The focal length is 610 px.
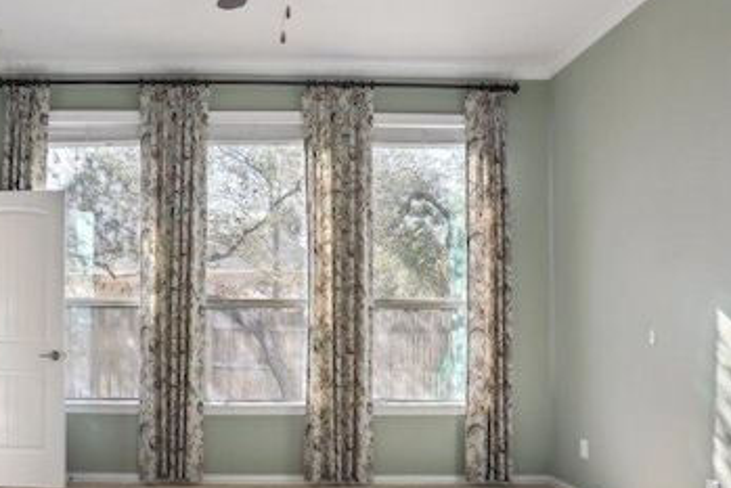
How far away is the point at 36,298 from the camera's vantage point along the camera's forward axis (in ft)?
12.8

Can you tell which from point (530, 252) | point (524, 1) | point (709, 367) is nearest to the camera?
point (709, 367)

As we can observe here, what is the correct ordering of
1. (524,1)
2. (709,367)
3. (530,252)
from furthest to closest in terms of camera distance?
(530,252), (524,1), (709,367)

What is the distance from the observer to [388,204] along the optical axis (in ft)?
15.6

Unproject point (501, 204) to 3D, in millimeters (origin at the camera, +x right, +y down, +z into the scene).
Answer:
(938, -258, 4757)

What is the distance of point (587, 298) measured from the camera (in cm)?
440

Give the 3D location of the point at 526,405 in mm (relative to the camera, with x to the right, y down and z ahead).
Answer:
(1154, 1204, 4674)

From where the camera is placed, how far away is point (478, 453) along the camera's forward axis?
4486mm

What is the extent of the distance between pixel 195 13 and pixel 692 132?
2.81 metres

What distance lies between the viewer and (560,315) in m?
4.72

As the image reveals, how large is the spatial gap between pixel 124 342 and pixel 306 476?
1653 millimetres

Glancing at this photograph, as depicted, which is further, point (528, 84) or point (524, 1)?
point (528, 84)

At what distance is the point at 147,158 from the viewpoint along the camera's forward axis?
427cm

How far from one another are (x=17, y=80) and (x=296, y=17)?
2.07 m

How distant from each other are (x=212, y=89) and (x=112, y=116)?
76 centimetres

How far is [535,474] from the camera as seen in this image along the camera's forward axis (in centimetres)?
462

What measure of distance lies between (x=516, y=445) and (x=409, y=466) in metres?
0.80

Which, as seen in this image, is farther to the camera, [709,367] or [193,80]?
[193,80]

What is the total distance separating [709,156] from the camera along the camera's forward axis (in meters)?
3.43

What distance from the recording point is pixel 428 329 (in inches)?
185

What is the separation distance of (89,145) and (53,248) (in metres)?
0.88

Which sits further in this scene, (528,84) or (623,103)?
(528,84)

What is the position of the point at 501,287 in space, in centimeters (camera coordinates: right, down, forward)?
(95, 34, 468)
